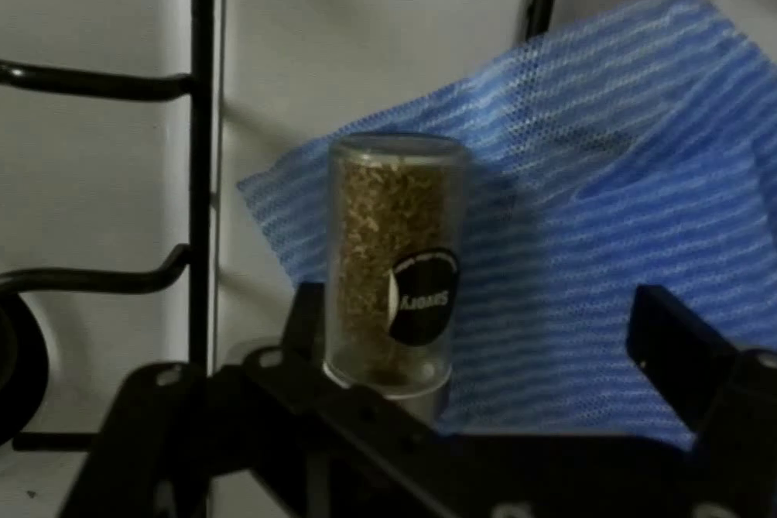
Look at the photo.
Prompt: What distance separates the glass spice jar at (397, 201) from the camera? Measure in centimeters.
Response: 16.3

